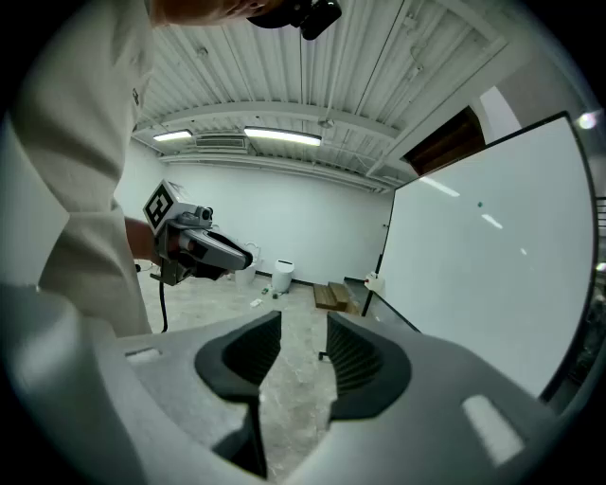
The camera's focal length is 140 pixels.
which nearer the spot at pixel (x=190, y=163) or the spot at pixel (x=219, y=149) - The spot at pixel (x=219, y=149).
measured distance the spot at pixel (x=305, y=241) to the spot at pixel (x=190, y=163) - 3.88 m.
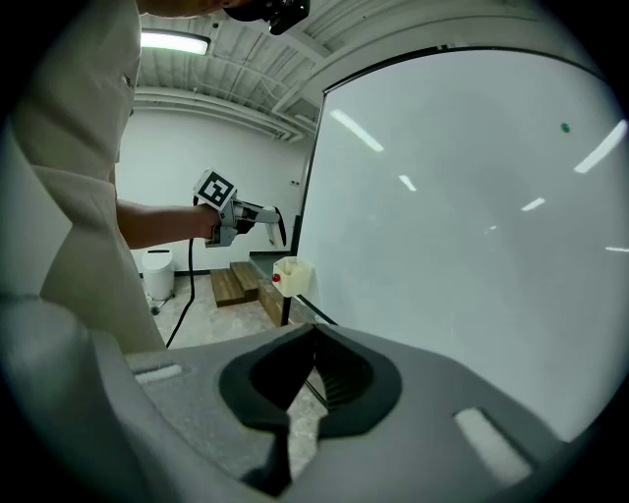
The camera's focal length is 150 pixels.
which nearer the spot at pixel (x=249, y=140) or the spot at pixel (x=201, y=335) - The spot at pixel (x=201, y=335).
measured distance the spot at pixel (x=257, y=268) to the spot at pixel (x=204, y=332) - 1.22 m.
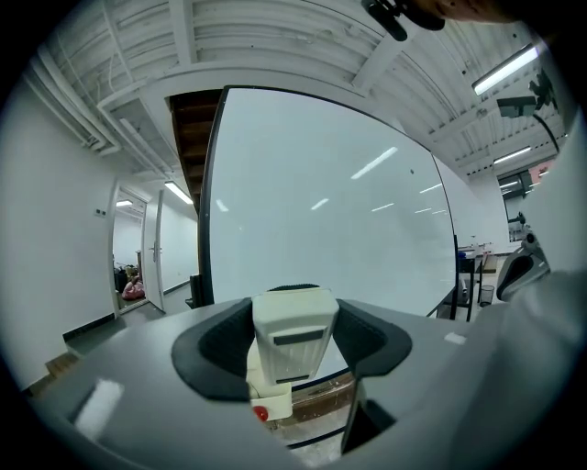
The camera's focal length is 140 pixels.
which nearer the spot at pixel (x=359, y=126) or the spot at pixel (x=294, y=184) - The spot at pixel (x=294, y=184).
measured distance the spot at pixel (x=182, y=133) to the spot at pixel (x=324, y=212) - 1.91 m.
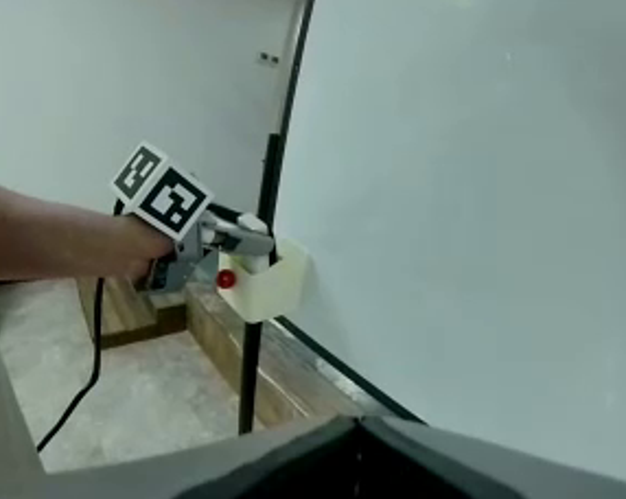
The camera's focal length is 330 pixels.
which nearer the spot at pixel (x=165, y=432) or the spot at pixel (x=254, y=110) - The spot at pixel (x=165, y=432).
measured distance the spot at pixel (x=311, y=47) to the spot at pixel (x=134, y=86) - 2.20 m.
